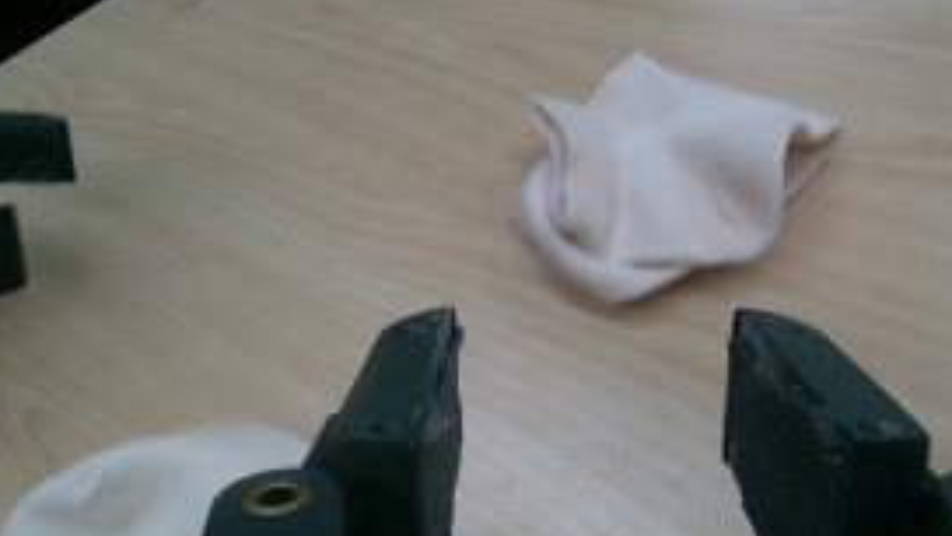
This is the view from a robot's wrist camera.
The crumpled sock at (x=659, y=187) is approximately 8 centimetres in width.
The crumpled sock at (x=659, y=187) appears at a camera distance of 22 centimetres.
